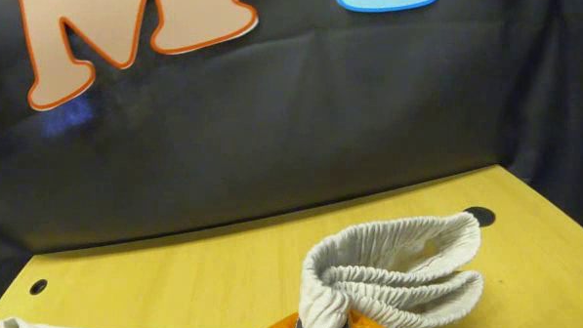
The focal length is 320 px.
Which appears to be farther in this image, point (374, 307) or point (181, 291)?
point (181, 291)

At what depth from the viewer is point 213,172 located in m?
0.399

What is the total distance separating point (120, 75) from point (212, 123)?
136 mm

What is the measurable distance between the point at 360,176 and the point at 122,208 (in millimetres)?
350

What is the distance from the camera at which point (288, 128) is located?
0.387 metres

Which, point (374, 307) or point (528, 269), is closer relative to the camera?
point (374, 307)

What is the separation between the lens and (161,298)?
0.321 metres

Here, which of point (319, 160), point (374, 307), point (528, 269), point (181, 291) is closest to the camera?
point (374, 307)

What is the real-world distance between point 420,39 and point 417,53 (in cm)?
2.2

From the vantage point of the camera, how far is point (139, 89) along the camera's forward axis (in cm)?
33.5

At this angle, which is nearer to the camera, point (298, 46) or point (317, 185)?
point (298, 46)

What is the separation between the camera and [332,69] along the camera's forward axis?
14.21 inches

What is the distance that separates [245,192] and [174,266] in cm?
15.2

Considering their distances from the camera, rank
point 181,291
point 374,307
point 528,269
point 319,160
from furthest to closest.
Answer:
point 319,160 > point 181,291 > point 528,269 > point 374,307

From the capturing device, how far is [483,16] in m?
0.362

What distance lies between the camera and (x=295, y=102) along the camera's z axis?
0.373 metres

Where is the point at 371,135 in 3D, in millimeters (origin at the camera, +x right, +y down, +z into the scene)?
(107, -45, 409)

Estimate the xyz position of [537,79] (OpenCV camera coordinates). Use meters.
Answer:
(0.452, -0.192, 0.431)

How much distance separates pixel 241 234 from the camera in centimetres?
42.3

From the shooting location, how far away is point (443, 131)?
1.406ft

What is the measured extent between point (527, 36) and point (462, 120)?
0.243 meters

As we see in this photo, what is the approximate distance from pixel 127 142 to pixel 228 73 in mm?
161

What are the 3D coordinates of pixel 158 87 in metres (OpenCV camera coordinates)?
(-0.158, -0.105, 0.339)
